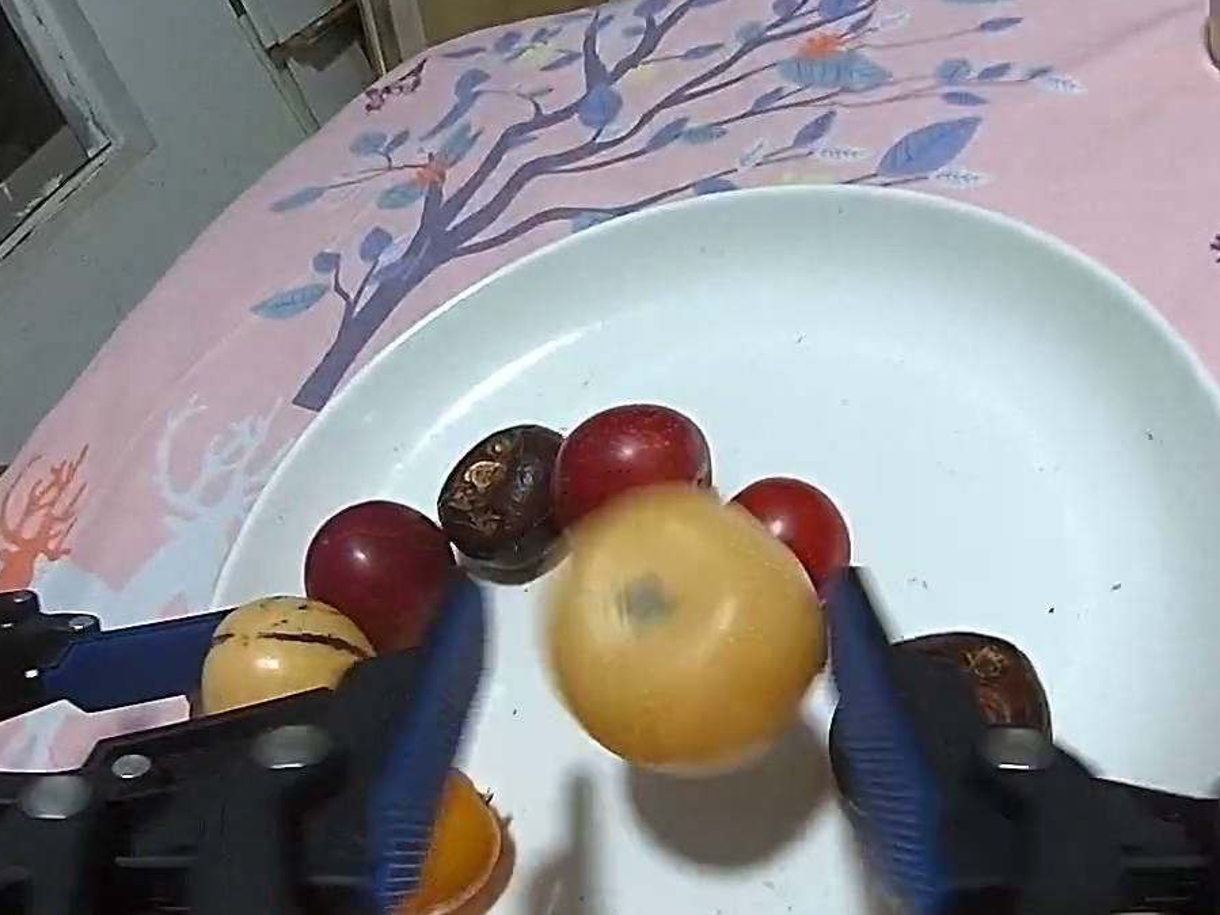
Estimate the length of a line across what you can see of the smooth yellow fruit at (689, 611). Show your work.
Real span ≈ 3.8 cm
Opposite edges: (616, 755), (742, 509)
Span in the image = √((742 - 616)² + (755 - 509)²) = 276 px
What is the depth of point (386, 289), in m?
0.371
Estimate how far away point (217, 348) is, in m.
0.378
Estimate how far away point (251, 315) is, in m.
0.393
